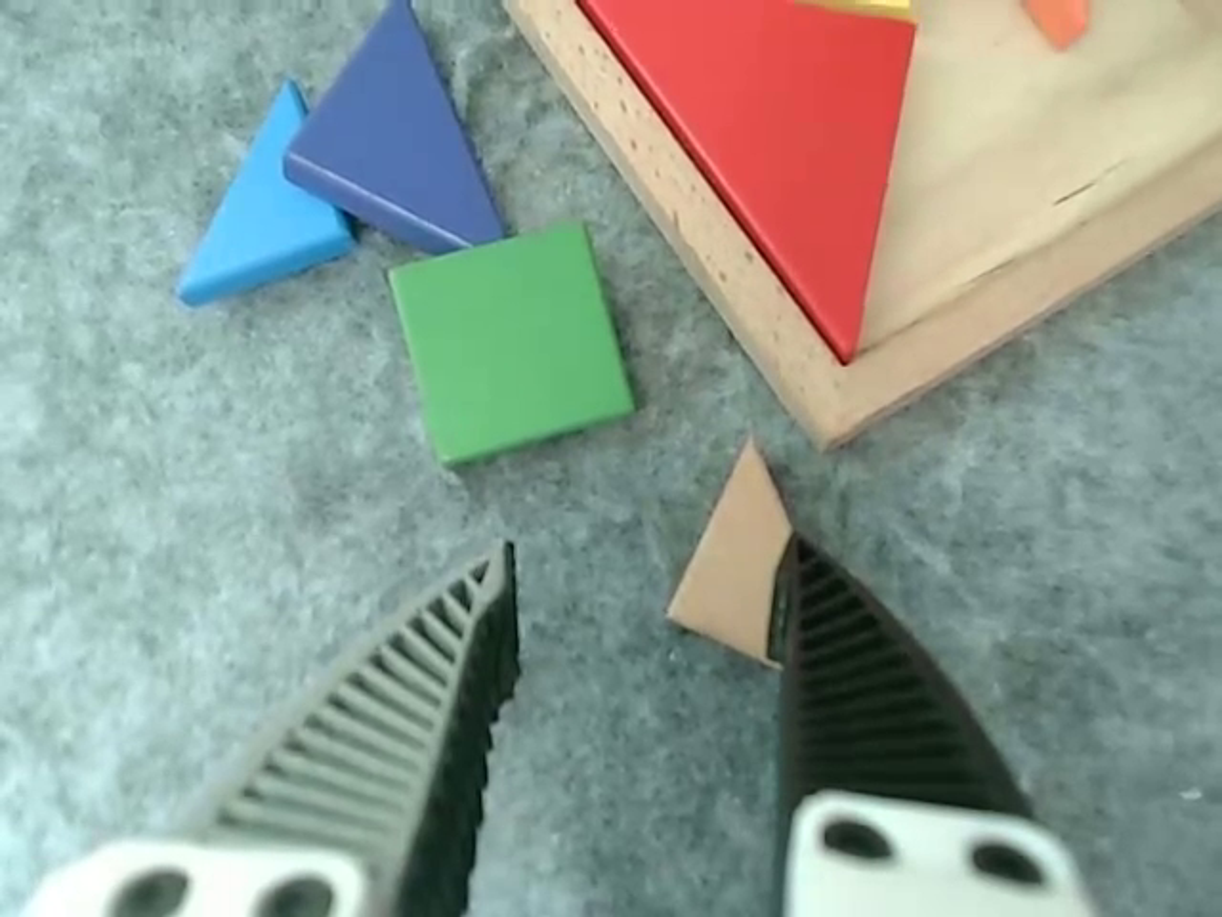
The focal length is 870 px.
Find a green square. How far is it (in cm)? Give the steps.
Location: (510, 342)
Endpoints: (413, 370), (610, 315)
Apparent span = √((610 - 413)² + (370 - 315)²) = 205 px
Actual span ≈ 3.1 cm
Distance = focal length × actual span / apparent span = 870 × 3.1 / 205 = 13.2 cm
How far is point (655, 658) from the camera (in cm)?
13.9
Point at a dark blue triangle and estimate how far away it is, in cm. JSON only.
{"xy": [396, 144], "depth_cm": 14.5}
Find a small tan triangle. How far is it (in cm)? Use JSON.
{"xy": [736, 562], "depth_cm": 13.0}
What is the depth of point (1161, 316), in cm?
14.1
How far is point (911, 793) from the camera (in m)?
0.09
